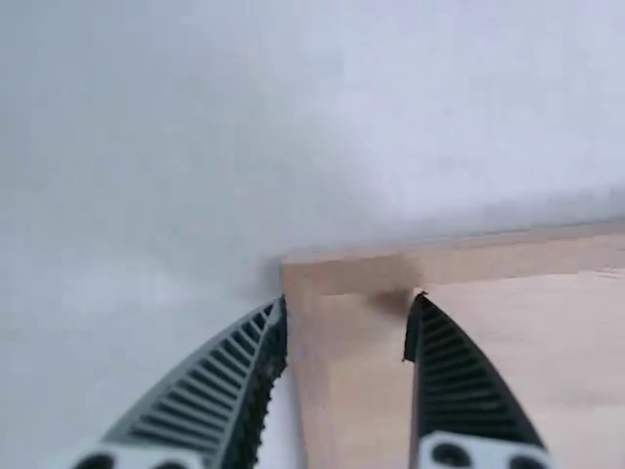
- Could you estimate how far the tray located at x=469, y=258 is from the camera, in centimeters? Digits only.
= 13.3
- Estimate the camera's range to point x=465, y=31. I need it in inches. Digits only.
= 4.7
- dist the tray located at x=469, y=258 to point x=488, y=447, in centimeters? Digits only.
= 6.6
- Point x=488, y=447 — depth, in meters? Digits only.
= 0.076
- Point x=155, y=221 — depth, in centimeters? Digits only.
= 13.2
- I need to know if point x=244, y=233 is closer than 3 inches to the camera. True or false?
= False.
